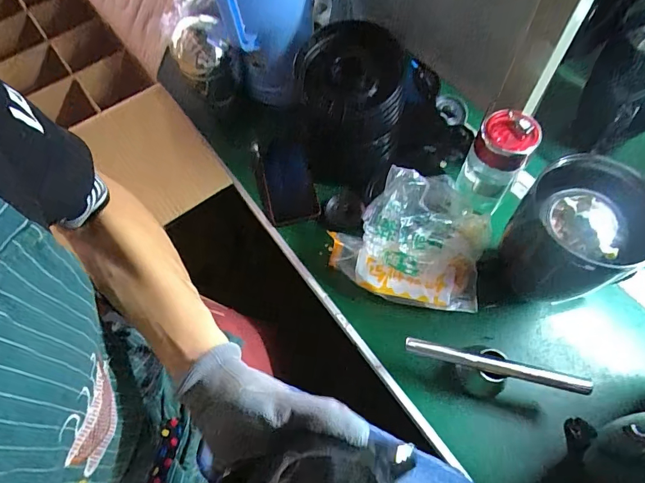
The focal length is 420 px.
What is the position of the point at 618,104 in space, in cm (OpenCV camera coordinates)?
(42.3, -19.6, 59.8)

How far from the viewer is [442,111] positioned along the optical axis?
716 millimetres

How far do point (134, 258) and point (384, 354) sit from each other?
372 millimetres

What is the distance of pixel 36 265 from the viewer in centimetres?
22.3

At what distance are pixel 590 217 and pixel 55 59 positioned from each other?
2.820 ft

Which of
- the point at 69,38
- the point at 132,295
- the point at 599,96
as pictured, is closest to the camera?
the point at 132,295

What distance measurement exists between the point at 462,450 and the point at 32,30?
0.99 metres

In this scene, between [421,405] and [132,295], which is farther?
[421,405]

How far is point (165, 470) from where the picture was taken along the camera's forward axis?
41.2 centimetres

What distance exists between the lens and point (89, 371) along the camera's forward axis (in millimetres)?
282

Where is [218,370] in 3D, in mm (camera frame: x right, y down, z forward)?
(-81, 100, 323)

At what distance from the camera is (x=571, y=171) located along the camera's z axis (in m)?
0.46

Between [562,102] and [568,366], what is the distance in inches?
19.57

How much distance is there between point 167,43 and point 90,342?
1.673 feet

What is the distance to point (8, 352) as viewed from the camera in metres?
0.20

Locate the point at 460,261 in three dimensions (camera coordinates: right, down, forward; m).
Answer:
(0.180, 0.026, 0.544)

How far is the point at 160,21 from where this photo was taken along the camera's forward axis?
62.4cm

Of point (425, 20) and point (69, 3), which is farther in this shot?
point (69, 3)

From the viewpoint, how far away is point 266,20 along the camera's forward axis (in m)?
0.55

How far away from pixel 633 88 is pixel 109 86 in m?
0.79

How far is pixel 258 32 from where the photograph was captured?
0.59m

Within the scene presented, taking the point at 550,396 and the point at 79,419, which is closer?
the point at 79,419

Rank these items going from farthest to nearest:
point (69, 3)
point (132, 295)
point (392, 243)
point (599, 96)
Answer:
point (69, 3) > point (599, 96) > point (392, 243) > point (132, 295)
